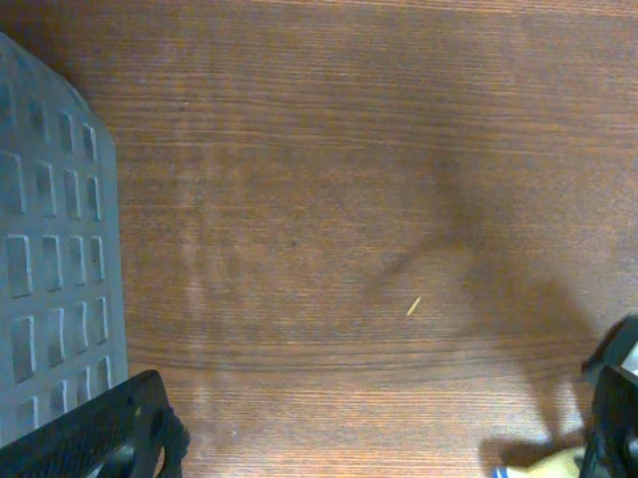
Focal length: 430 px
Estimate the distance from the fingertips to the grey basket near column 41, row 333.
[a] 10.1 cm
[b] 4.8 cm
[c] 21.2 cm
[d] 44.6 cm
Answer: c
